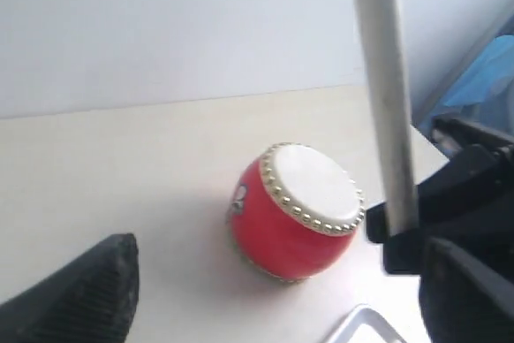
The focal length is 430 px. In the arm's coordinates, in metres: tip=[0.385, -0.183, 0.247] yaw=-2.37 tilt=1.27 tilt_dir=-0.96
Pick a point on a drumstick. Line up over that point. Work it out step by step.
Drumstick: at (374, 7)
Where the gripper would land: below the image
Error right in the image ≈ 0.010 m
Error up in the image ≈ 0.085 m
Image right, in the arm's axes = (cos(yaw), sin(yaw)) = (cos(-2.37), sin(-2.37)) = (-0.717, -0.697)
Image up, in the arm's axes = (-sin(yaw), cos(yaw)) = (0.697, -0.717)
Move = error right * image right + error up * image up = 0.010 * (-0.717, -0.697) + 0.085 * (0.697, -0.717) = (0.052, -0.068) m
New position = tip + move = (0.385, -0.183) + (0.052, -0.068) = (0.437, -0.251) m
Distance to move = sqrt(0.052^2 + (-0.068)^2) = 0.086 m
Lined up to begin with (within 0.02 m)? 0.086 >= 0.02, so no
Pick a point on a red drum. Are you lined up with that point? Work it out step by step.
Red drum: at (297, 212)
Where the gripper would land: below the image
Error right in the image ≈ 0.106 m
Error up in the image ≈ 0.205 m
Image right, in the arm's axes = (cos(yaw), sin(yaw)) = (cos(-2.37), sin(-2.37)) = (-0.717, -0.697)
Image up, in the arm's axes = (-sin(yaw), cos(yaw)) = (0.697, -0.717)
Move = error right * image right + error up * image up = 0.106 * (-0.717, -0.697) + 0.205 * (0.697, -0.717) = (0.067, -0.221) m
New position = tip + move = (0.385, -0.183) + (0.067, -0.221) = (0.452, -0.404) m
Distance to move = sqrt(0.067^2 + (-0.221)^2) = 0.231 m
Lined up (within 0.02 m)? 0.231 >= 0.02, so no
